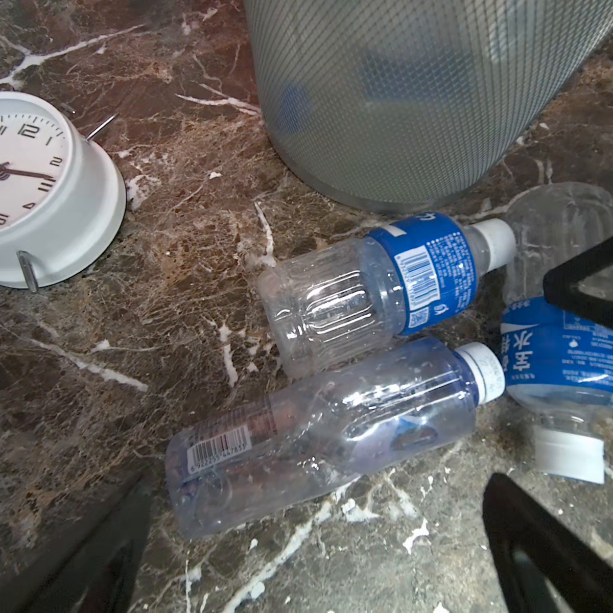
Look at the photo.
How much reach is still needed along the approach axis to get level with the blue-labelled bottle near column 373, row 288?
10.5 centimetres along the approach axis.

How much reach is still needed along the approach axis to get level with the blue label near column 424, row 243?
12.1 centimetres along the approach axis.

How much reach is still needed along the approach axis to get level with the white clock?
15.8 centimetres along the approach axis.

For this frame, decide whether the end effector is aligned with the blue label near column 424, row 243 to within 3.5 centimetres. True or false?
False

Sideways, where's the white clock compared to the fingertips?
18.5 centimetres left to line up with the white clock.

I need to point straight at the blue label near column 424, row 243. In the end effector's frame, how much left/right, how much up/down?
In the end effector's frame, pointing the fingers straight at the blue label near column 424, row 243 calls for a shift of 6.3 centimetres right and 2.6 centimetres up.

